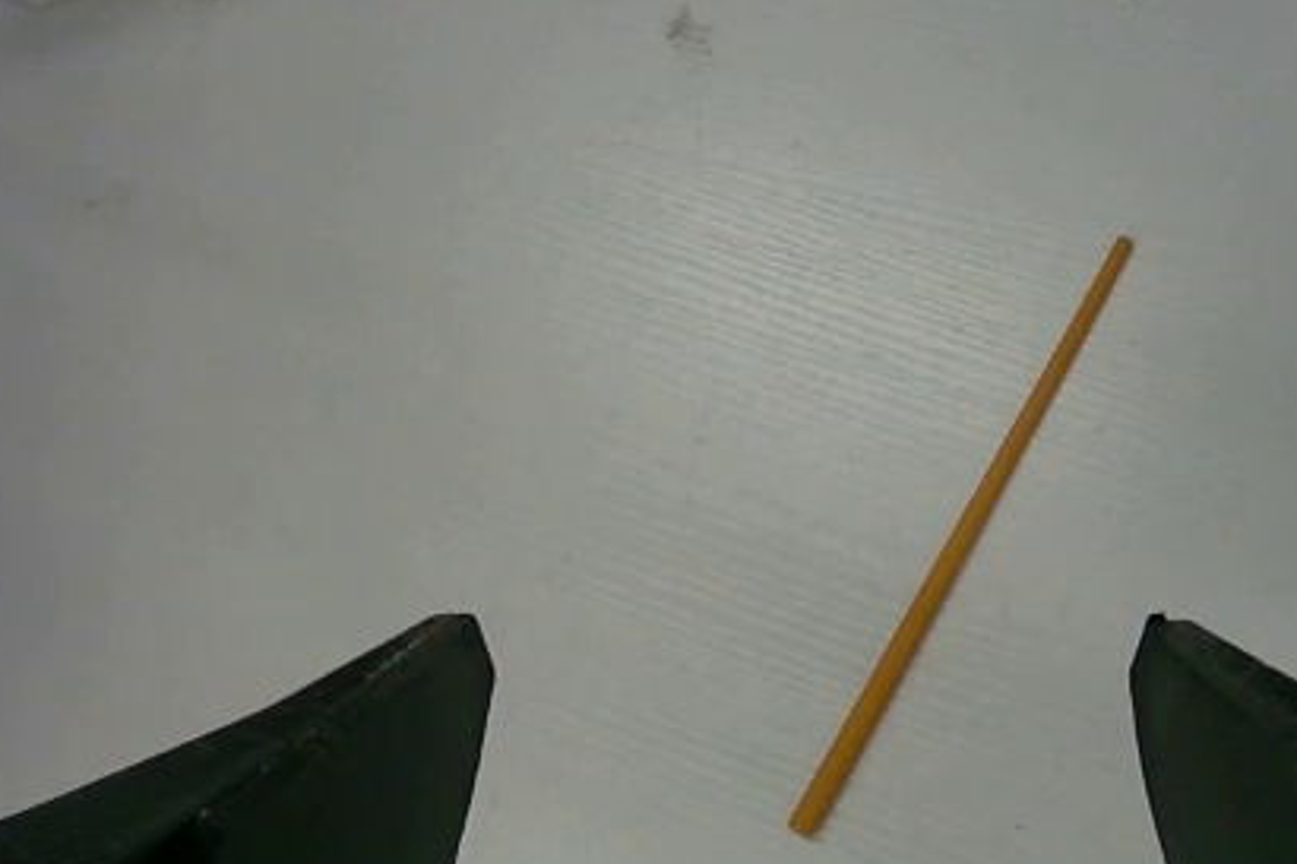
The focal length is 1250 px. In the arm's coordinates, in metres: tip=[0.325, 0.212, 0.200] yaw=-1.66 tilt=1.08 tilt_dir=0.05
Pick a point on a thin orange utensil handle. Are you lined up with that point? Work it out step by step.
Thin orange utensil handle: at (899, 650)
Where the gripper would land if it went straight down: (1006, 688)
Gap right in the picture: about -0.028 m
Gap up in the picture: about 0.011 m
Picture right, in the arm's axes = (cos(yaw), sin(yaw)) = (cos(-1.66), sin(-1.66)) = (-0.089, -0.996)
Picture up, in the arm's axes = (-sin(yaw), cos(yaw)) = (0.996, -0.089)
Move = gap right * picture right + gap up * picture up = -0.028 * (-0.089, -0.996) + 0.011 * (0.996, -0.089) = (0.013, 0.027) m
New position = tip + move = (0.325, 0.212) + (0.013, 0.027) = (0.338, 0.239) m
Distance to move = sqrt(0.013^2 + 0.027^2) = 0.030 m
Lined up (within 0.02 m)? 0.030 >= 0.02, so no
